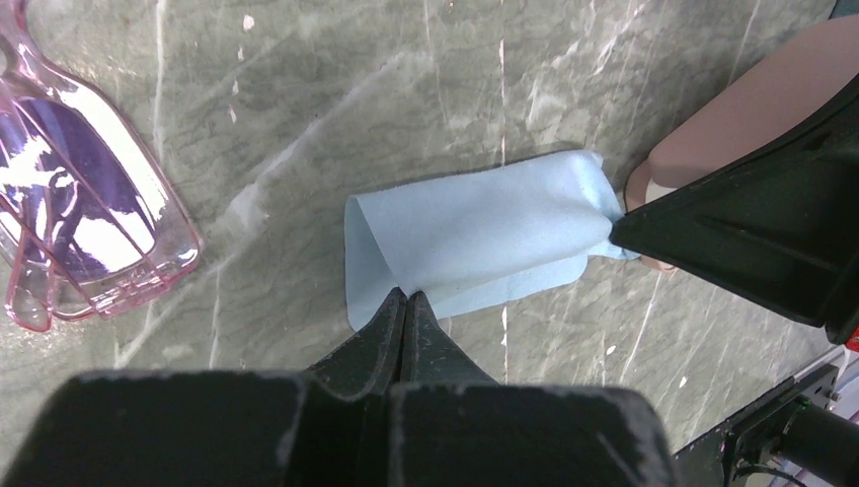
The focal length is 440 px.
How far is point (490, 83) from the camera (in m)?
0.187
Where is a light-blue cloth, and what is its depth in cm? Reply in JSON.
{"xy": [484, 237], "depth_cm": 15.7}
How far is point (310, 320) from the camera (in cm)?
17.5
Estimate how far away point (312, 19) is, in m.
0.147
